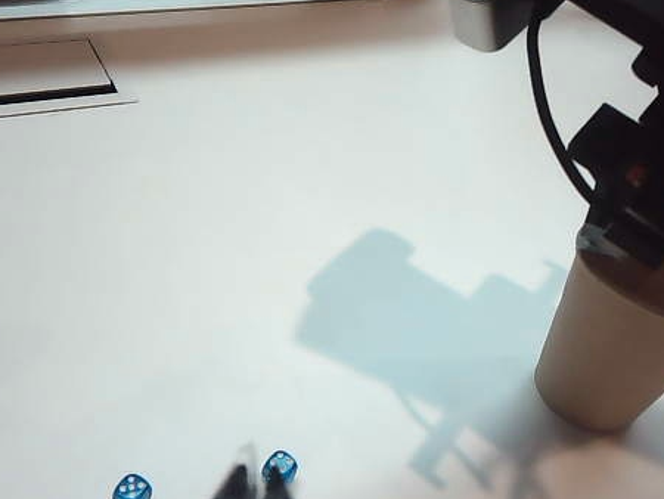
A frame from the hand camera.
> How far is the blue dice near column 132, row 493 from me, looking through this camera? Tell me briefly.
270 mm or so.
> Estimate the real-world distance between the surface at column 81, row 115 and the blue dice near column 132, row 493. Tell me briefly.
That's roughly 305 mm.
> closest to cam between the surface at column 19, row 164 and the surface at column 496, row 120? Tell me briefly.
Should be the surface at column 19, row 164.
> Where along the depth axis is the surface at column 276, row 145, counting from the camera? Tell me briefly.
The surface at column 276, row 145 sits about 493 mm away.
